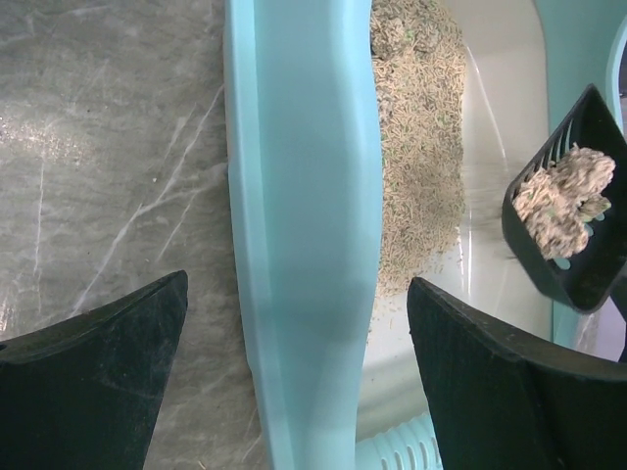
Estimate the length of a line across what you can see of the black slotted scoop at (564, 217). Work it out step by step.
Real size ≈ 11.3 cm
Edges: (564, 118), (564, 304)
Apparent size = 304 - 118 = 186 px
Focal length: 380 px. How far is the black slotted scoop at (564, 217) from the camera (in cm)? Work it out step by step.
Depth = focal length × real size / apparent size = 380 × 11.3 / 186 = 23.1 cm
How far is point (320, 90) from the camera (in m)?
0.184
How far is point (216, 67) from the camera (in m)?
0.290
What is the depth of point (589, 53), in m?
0.332
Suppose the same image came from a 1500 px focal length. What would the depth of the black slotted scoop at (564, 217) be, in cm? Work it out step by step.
Depth = focal length × real size / apparent size = 1500 × 11.3 / 186 = 91.1 cm
